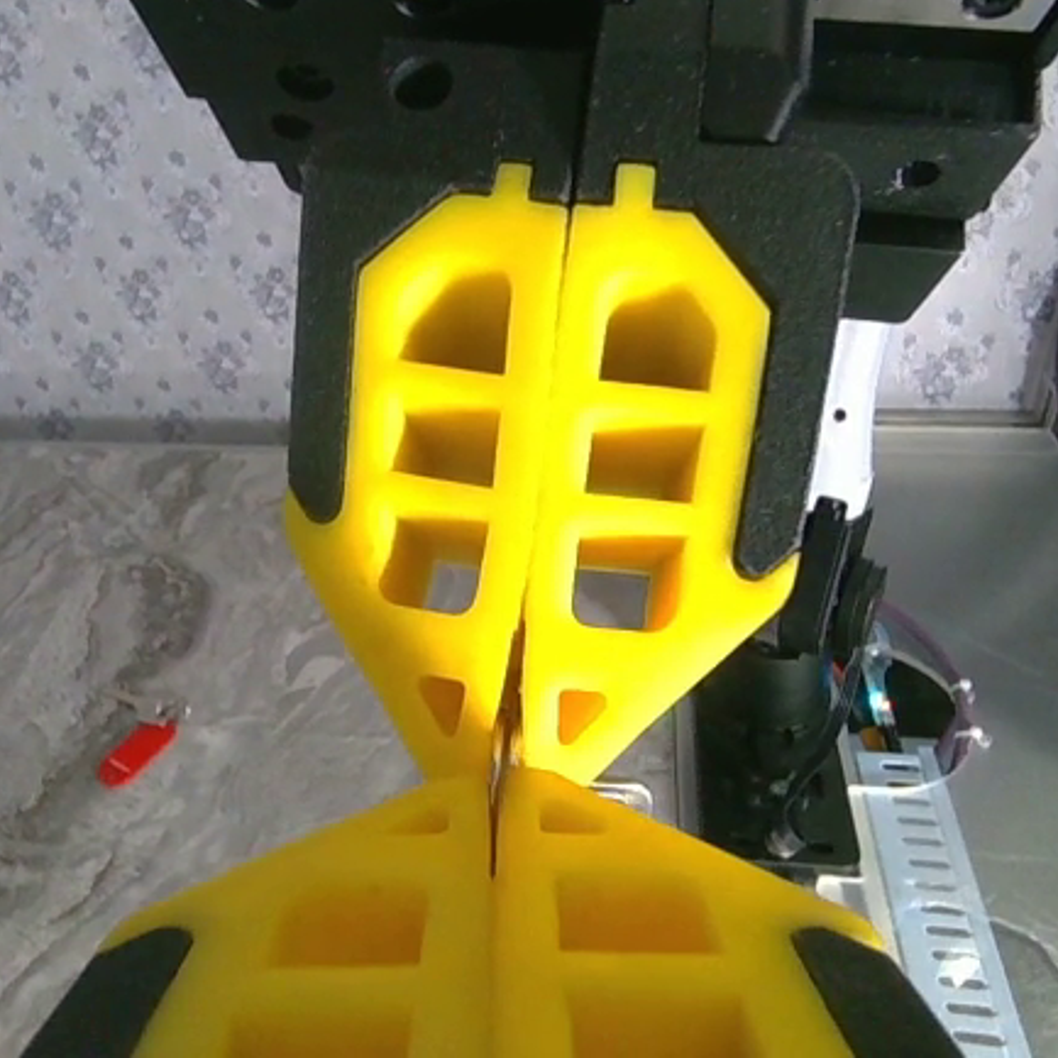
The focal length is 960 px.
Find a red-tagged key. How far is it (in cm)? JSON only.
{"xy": [138, 751], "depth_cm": 51.0}
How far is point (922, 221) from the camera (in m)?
0.13
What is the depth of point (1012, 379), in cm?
72.3
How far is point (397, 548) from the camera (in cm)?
9.8
